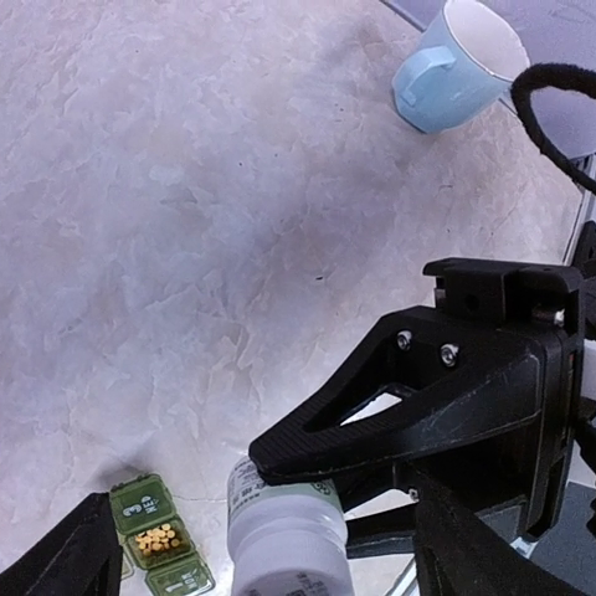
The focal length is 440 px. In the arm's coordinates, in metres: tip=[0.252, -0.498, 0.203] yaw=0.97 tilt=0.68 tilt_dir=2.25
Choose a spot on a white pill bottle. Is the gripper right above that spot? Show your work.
White pill bottle: at (288, 530)
Where the gripper would land: (266, 515)
Offset right in the image ≈ 0.002 m
Offset up in the image ≈ -0.001 m
Image right, in the arm's axes = (cos(yaw), sin(yaw)) = (cos(0.97), sin(0.97)) = (0.565, 0.825)
Image up, in the arm's axes = (-sin(yaw), cos(yaw)) = (-0.825, 0.565)
Move = offset right · image right + offset up · image up = 0.002 · (0.565, 0.825) + (-0.001) · (-0.825, 0.565) = (0.002, 0.001) m
Target = tip + move = (0.252, -0.498) + (0.002, 0.001) = (0.254, -0.497) m
Length of the move = √(0.002² + 0.001²) = 0.002 m
Lined up (within 0.02 m)? 0.002 < 0.02, so yes
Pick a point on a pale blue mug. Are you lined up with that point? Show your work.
Pale blue mug: at (471, 55)
Where the gripper would land: (266, 515)
Offset right in the image ≈ 0.169 m
Offset up in the image ≈ 0.240 m
Image right, in the arm's axes = (cos(yaw), sin(yaw)) = (cos(0.97), sin(0.97)) = (0.565, 0.825)
Image up, in the arm's axes = (-sin(yaw), cos(yaw)) = (-0.825, 0.565)
Move = offset right · image right + offset up · image up = 0.169 · (0.565, 0.825) + 0.240 · (-0.825, 0.565) = (-0.103, 0.275) m
Target = tip + move = (0.252, -0.498) + (-0.103, 0.275) = (0.149, -0.223) m
Length of the move = √((-0.103)² + 0.275²) = 0.294 m
Lined up (within 0.02 m)? 0.294 ≥ 0.02, so no
